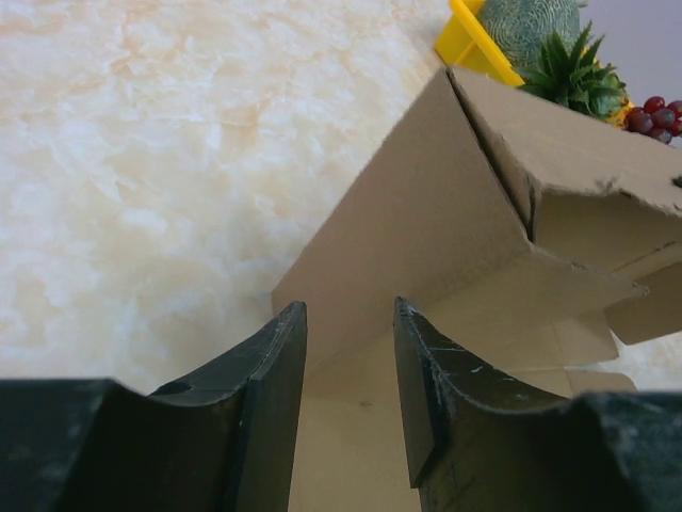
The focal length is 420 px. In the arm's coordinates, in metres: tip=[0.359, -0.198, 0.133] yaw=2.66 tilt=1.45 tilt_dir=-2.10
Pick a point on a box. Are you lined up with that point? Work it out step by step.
Box: pixel (522, 218)
Spot straight below the gripper: (265, 389)
Error right in the picture ≈ 0.020 m
Error up in the picture ≈ 0.001 m
Picture right, in the arm's axes = (cos(yaw), sin(yaw)) = (cos(2.66), sin(2.66)) = (-0.886, 0.463)
Picture up, in the arm's axes = (-sin(yaw), cos(yaw)) = (-0.463, -0.886)
Move = error right × picture right + error up × picture up = 0.020 × (-0.886, 0.463) + 0.001 × (-0.463, -0.886) = (-0.018, 0.008) m
New position = tip + move = (0.359, -0.198) + (-0.018, 0.008) = (0.341, -0.190) m
Distance to move = √((-0.018)² + 0.008²) = 0.01970 m
Lined up (within 0.02 m)? 0.01970 < 0.02, so yes
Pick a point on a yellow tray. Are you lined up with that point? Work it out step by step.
Yellow tray: pixel (465, 45)
Spot straight below the gripper: (265, 389)
Error right in the picture ≈ 0.172 m
Error up in the picture ≈ 0.396 m
Picture right, in the arm's axes = (cos(yaw), sin(yaw)) = (cos(2.66), sin(2.66)) = (-0.886, 0.463)
Picture up, in the arm's axes = (-sin(yaw), cos(yaw)) = (-0.463, -0.886)
Move = error right × picture right + error up × picture up = 0.172 × (-0.886, 0.463) + 0.396 × (-0.463, -0.886) = (-0.336, -0.271) m
New position = tip + move = (0.359, -0.198) + (-0.336, -0.271) = (0.023, -0.469) m
Distance to move = √((-0.336)² + (-0.271)²) = 0.432 m
Lined up (within 0.02 m)? 0.432 ≥ 0.02, so no
